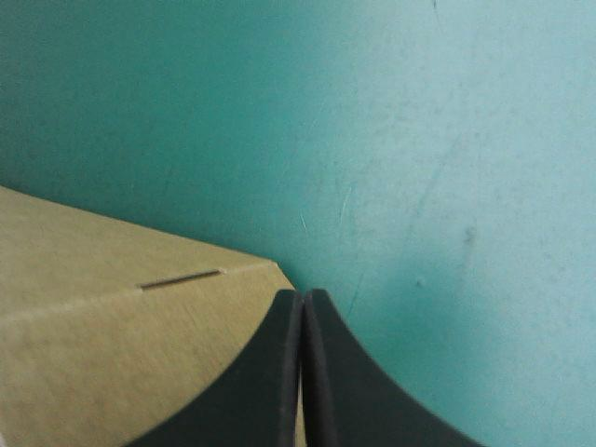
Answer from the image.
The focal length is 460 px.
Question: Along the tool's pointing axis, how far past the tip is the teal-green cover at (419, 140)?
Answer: 16 cm

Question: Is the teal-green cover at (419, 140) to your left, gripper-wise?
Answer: No

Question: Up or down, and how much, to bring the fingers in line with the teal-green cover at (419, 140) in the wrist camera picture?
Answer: Up: 1 cm

